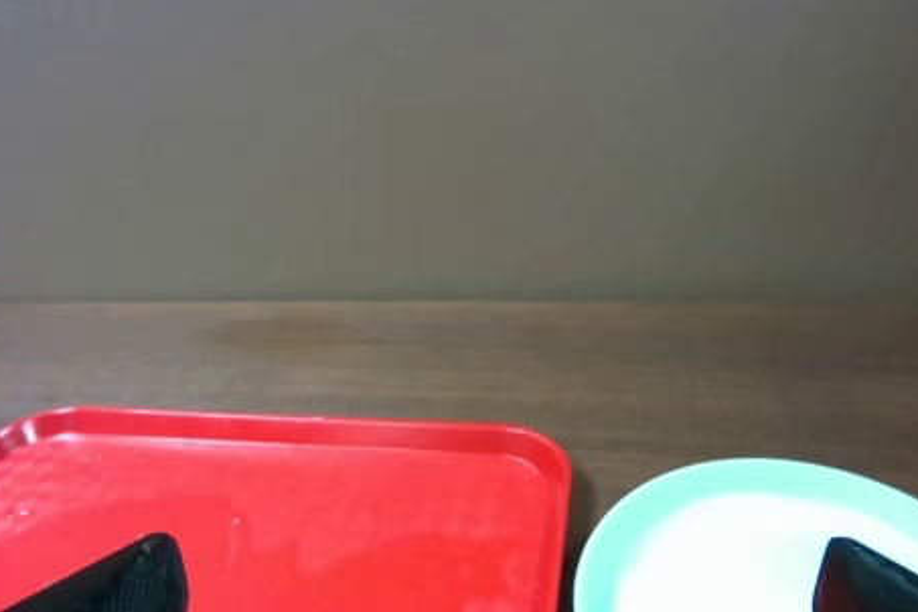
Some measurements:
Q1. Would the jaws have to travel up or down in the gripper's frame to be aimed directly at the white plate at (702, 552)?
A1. down

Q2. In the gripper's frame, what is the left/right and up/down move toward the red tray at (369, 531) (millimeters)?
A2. left: 73, down: 180

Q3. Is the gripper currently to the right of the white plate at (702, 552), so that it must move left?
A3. No

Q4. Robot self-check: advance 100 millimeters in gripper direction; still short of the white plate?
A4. Yes

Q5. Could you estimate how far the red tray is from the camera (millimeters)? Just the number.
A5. 358

